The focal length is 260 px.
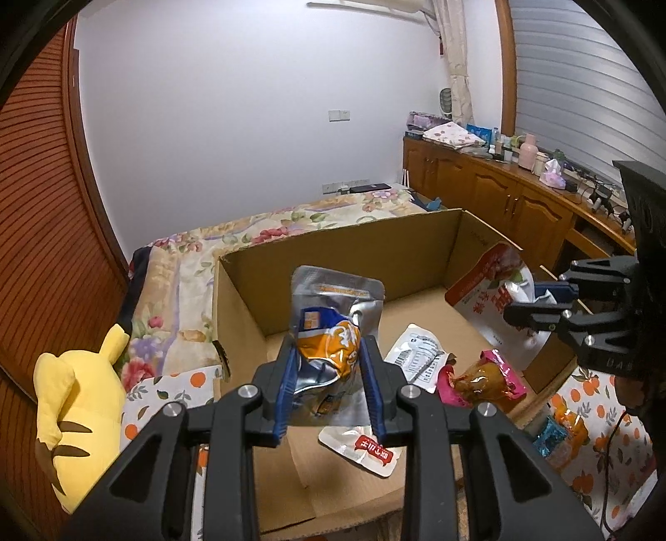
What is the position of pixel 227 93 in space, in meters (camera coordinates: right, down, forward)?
(-0.708, -1.244, 1.308)

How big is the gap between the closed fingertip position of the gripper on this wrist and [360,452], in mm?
137

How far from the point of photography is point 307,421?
10.9 centimetres

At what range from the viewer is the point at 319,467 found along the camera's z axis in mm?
181

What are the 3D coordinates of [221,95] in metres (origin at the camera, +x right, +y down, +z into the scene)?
(-0.744, -1.232, 1.301)

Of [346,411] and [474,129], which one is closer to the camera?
[346,411]

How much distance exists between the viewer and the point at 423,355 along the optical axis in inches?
9.83

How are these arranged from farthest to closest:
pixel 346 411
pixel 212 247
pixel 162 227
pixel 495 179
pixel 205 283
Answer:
pixel 162 227
pixel 495 179
pixel 212 247
pixel 205 283
pixel 346 411

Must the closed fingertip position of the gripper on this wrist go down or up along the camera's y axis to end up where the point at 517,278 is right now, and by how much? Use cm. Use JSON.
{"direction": "up", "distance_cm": 3.3}

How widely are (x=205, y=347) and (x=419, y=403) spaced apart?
0.643m

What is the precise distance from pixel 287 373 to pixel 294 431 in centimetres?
16.7

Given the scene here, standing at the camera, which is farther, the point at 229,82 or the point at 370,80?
the point at 370,80

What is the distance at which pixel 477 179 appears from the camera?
135.4 cm

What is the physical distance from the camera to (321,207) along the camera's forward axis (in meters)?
1.255

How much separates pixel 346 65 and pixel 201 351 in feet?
6.598

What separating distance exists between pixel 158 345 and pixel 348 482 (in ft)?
1.894

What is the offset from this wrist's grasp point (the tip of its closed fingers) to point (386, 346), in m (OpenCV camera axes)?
(0.065, 0.047, 0.154)

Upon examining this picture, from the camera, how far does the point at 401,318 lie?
320 millimetres

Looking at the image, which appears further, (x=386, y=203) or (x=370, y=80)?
(x=370, y=80)

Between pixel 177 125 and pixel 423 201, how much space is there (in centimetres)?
191.0

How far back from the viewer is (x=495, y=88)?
3.918 ft

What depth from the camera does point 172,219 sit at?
1.692 metres

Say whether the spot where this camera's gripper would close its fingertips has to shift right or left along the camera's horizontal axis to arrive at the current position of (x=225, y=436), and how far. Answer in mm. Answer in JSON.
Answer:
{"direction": "left", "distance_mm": 28}

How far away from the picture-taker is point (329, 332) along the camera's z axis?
0.362 feet

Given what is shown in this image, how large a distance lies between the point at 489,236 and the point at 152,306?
809 mm

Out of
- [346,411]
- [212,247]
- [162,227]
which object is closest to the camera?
[346,411]

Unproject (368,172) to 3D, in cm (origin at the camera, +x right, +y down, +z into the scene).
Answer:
(31.8, -88.6, 205.9)
